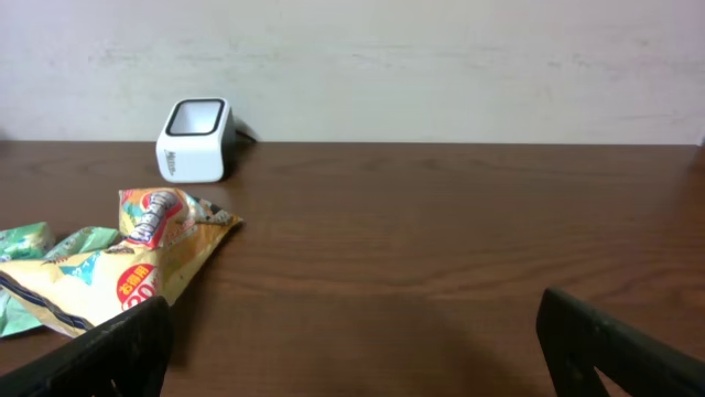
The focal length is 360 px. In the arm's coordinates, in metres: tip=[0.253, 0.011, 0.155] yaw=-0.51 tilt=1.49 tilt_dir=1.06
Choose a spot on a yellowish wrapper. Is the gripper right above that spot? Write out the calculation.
Yellowish wrapper: pixel (79, 288)
Going straight down, the gripper lands: below the picture
Offset right in the picture ≈ -0.175 m
Offset up in the picture ≈ 0.102 m
Picture right, in the arm's axes = (cos(yaw), sin(yaw)) = (cos(-0.51), sin(-0.51)) = (0.873, -0.488)
Picture up, in the arm's axes = (-sin(yaw), cos(yaw)) = (0.488, 0.873)
Move = offset right × picture right + offset up × picture up = -0.175 × (0.873, -0.488) + 0.102 × (0.488, 0.873) = (-0.103, 0.174) m
New position = tip + move = (0.253, 0.011) + (-0.103, 0.174) = (0.150, 0.185) m
Length of the move = √((-0.103)² + 0.174²) = 0.202 m
Lined up (within 0.02 m)? 0.202 ≥ 0.02, so no
